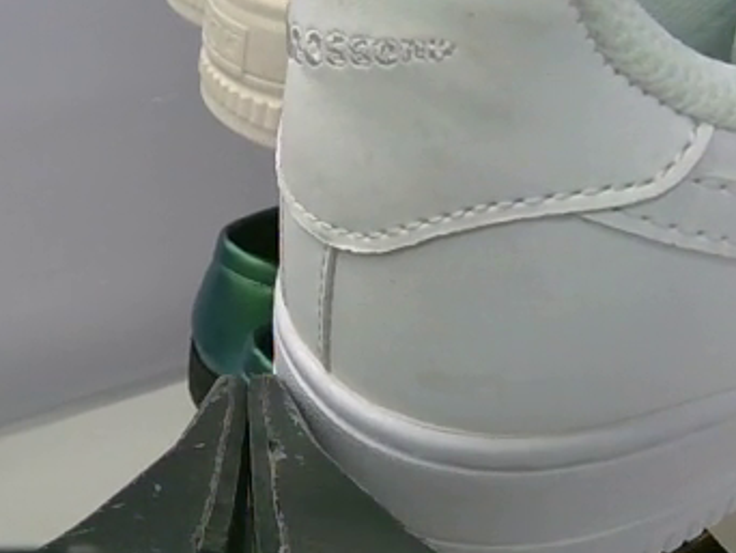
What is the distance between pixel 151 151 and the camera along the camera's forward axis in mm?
675

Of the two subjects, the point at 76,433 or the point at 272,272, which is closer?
the point at 272,272

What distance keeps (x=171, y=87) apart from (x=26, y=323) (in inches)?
9.82

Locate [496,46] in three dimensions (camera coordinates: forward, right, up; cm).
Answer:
(9.1, 1.3, 2.4)

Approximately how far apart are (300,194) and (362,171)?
0.014 meters

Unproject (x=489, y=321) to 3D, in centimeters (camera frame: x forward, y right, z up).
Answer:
(11.3, 1.6, -0.6)

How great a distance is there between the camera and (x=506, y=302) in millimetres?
111

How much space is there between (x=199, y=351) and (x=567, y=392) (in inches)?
12.12

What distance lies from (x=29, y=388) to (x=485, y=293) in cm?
73.3

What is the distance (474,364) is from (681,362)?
2.8 centimetres

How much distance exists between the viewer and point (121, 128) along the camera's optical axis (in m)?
0.651

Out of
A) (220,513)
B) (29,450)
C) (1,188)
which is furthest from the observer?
(29,450)

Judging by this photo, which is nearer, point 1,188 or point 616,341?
point 616,341

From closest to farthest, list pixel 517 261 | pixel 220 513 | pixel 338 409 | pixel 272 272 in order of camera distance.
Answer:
pixel 220 513, pixel 517 261, pixel 338 409, pixel 272 272

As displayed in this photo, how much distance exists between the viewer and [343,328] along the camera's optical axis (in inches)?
4.84

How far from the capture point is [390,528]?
84mm

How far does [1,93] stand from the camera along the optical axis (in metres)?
0.595

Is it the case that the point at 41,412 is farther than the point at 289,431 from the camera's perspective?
Yes

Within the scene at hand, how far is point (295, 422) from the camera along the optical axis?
11.6cm

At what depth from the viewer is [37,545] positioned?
0.629 metres

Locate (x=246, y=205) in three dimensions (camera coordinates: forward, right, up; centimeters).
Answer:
(74.3, -10.9, 6.3)

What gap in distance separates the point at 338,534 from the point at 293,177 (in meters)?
0.055

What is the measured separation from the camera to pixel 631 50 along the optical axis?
3.57 inches
